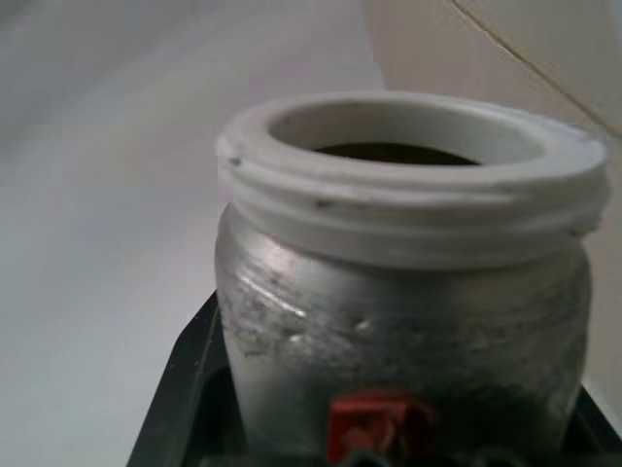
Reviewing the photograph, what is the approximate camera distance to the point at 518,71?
291 mm

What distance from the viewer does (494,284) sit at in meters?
0.077

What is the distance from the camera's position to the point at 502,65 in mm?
311

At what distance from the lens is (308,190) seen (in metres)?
0.066

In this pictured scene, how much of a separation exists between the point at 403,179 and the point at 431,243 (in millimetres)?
13

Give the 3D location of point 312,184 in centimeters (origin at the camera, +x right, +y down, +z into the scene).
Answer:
(0.0, -0.9, 6.7)

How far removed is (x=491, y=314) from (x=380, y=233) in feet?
0.072

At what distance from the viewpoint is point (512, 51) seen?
11.22 inches

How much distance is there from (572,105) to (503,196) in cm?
21.3

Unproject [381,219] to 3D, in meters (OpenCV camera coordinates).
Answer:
(0.012, -0.003, 0.064)

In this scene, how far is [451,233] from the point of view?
70 mm

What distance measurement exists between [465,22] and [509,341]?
365 mm

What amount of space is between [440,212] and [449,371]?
0.098 ft

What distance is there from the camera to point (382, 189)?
2.60 inches

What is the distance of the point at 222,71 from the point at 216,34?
0.246 ft

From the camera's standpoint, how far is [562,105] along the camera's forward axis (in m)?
0.257

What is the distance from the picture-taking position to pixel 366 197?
0.212 ft

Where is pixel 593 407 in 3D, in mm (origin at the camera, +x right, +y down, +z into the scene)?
(50, 31, 67)
